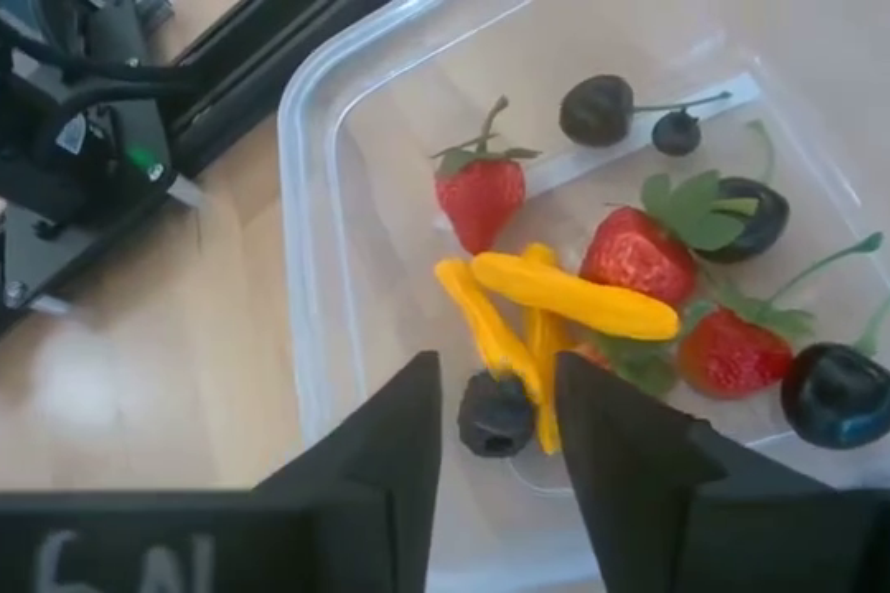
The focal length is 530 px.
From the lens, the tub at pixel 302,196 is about 15.7 cm away.
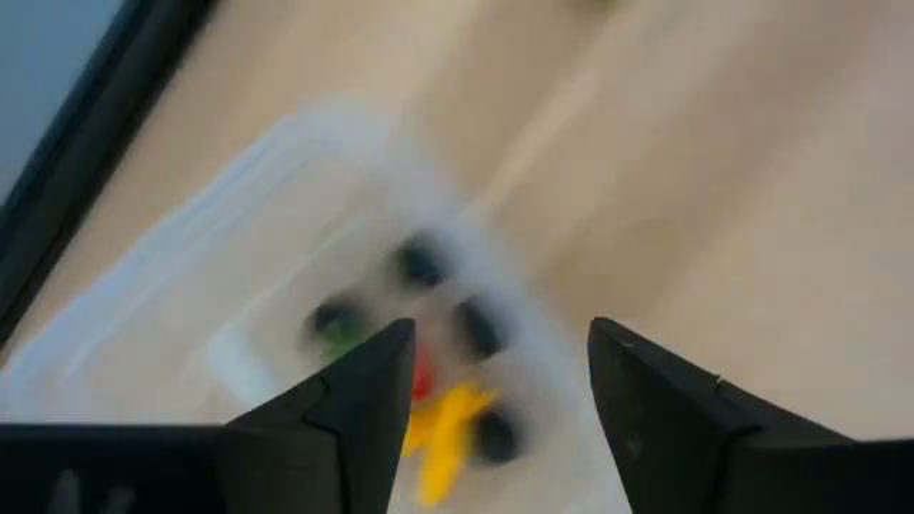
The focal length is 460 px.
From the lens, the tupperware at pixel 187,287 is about 21.8 cm away.
